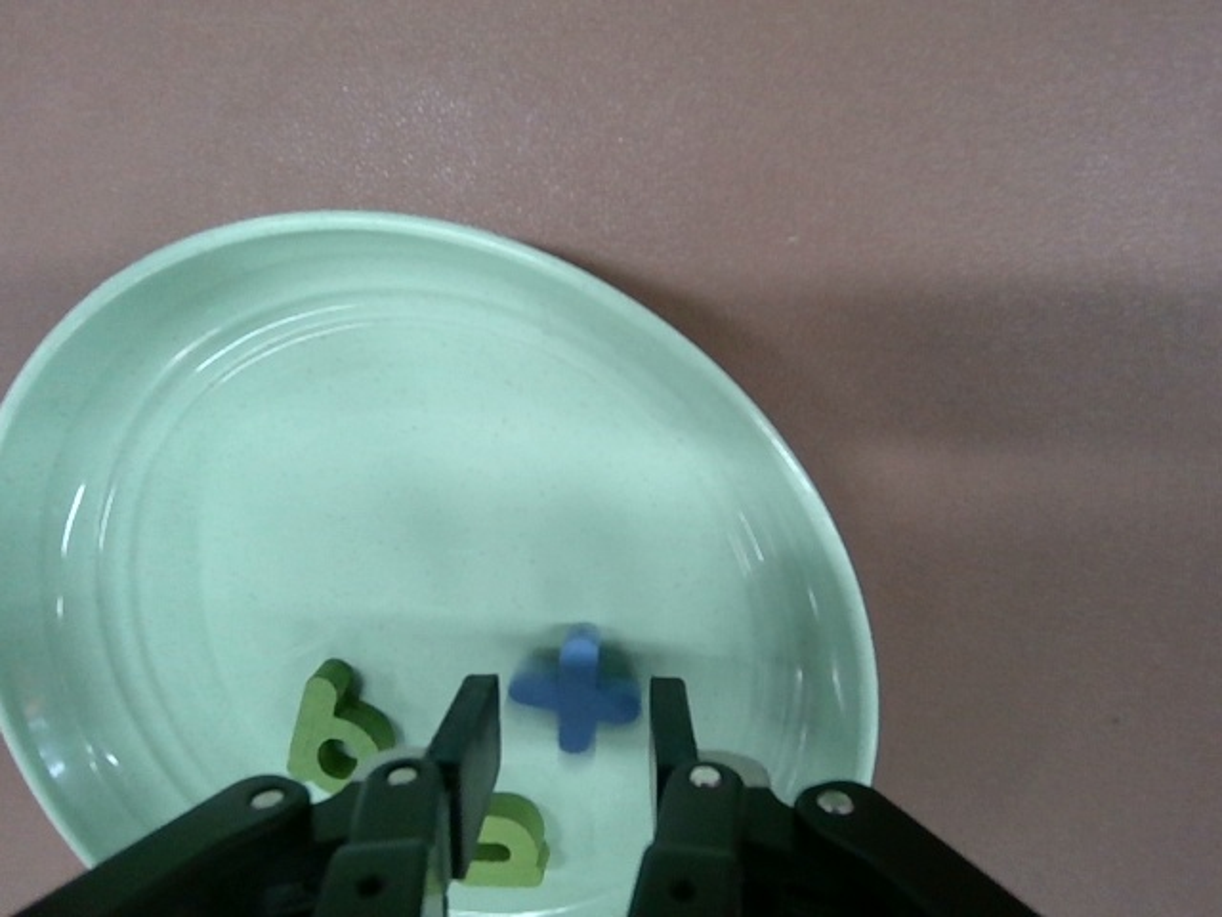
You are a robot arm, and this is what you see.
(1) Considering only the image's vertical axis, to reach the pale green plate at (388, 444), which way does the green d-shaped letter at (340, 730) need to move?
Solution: up
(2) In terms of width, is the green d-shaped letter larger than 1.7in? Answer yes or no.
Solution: no
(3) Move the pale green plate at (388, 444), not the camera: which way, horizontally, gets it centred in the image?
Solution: right
